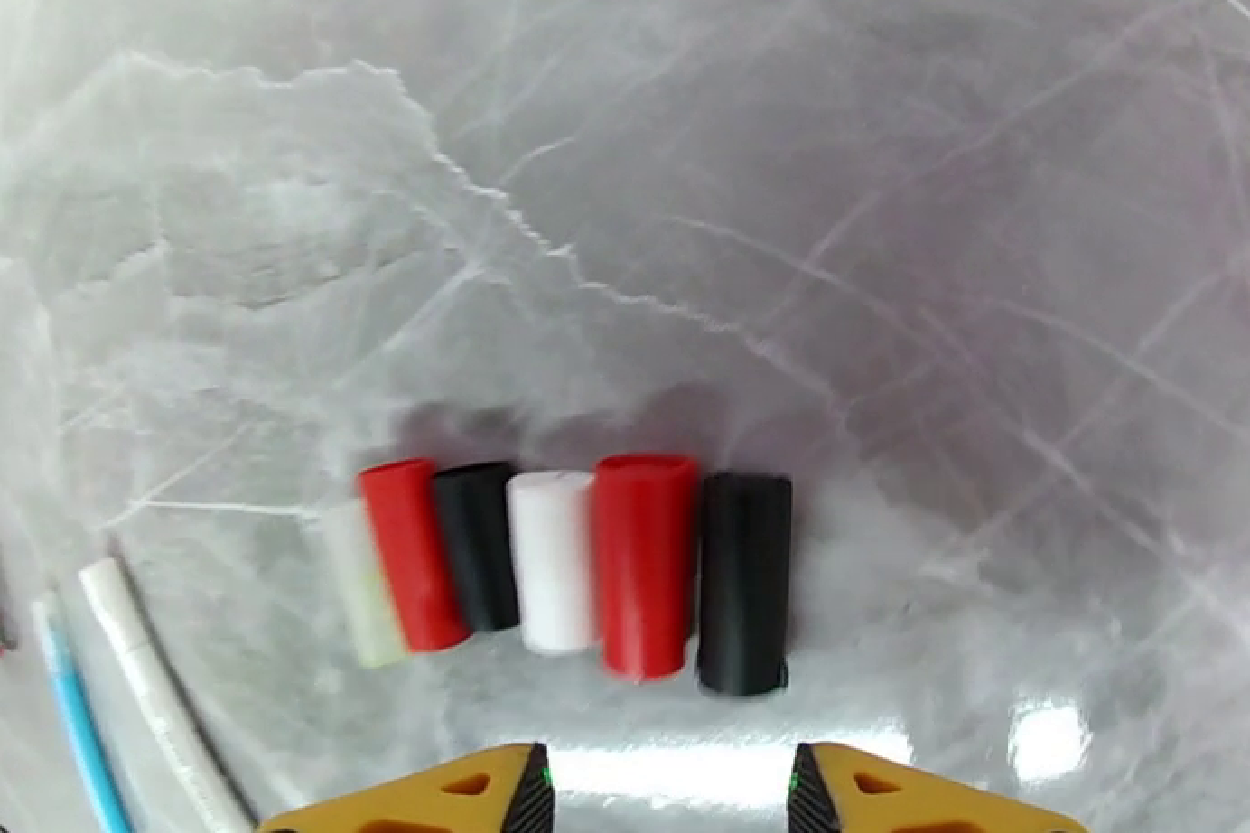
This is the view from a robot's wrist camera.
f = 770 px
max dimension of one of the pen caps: 3.4 cm
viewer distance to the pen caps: 13.2 cm
